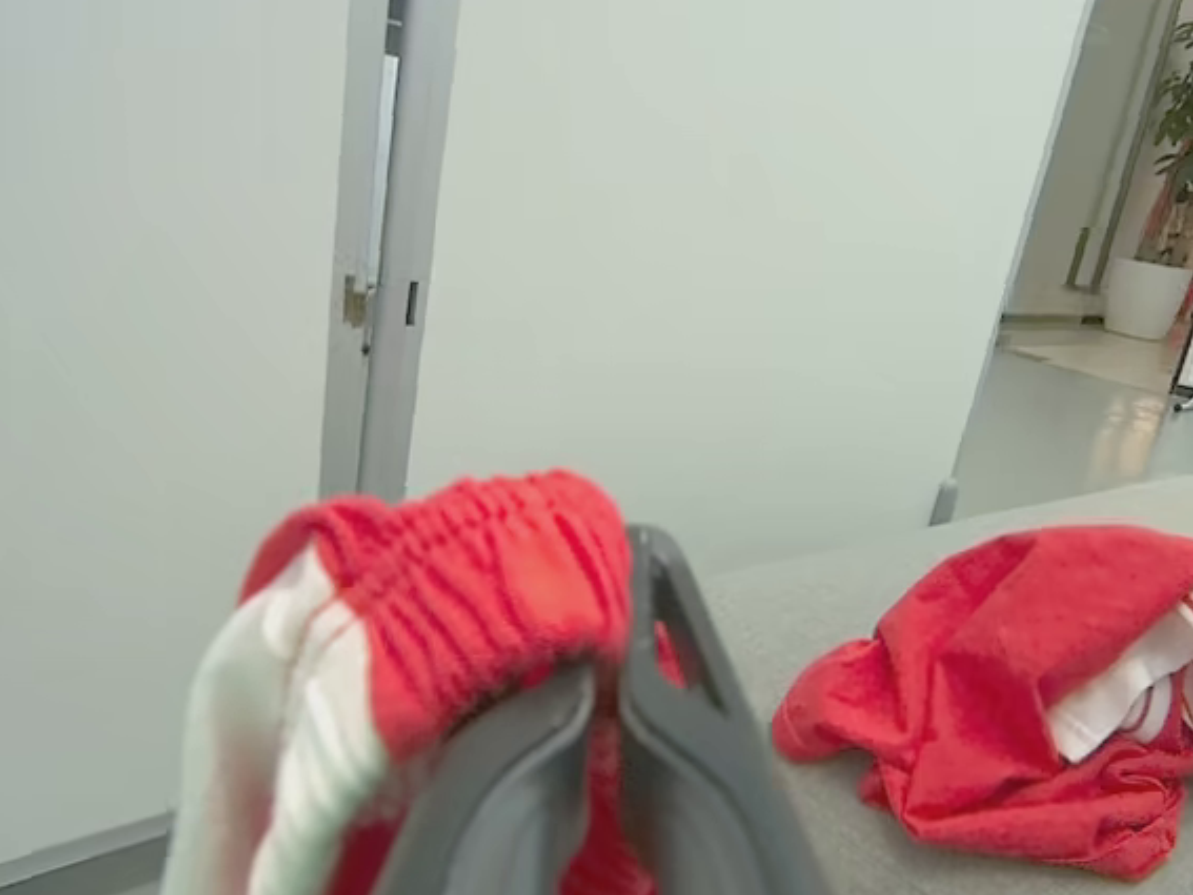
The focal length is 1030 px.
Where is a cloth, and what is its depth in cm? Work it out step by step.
Position in the image: (1080, 655)
Edges: (1035, 531), (1035, 858)
Size in pixels = 858 - 531 = 327 px
Actual size ≈ 15.7 cm
Depth = focal length · actual size / size in pixels = 1030 · 15.7 / 327 = 49.5 cm
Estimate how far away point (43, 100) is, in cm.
58.1
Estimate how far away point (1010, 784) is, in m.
0.48
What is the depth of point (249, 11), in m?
0.64
